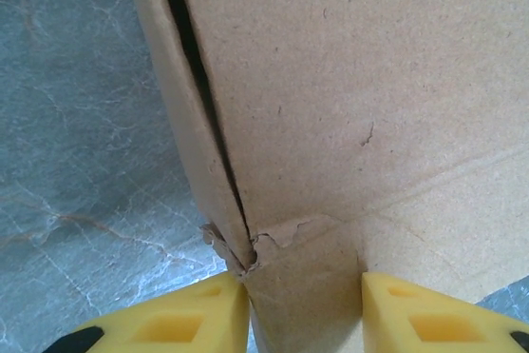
The approach-axis offset between the TCP and the box near (x=398, y=65) is 2 cm.
Measured against the small tear near (x=224, y=247) and the dark slit near (x=196, y=61), the gripper tips sit closer to the small tear.
Depth aside, aligning with the box near (x=398, y=65) needs a move of 2 cm right and 5 cm up.
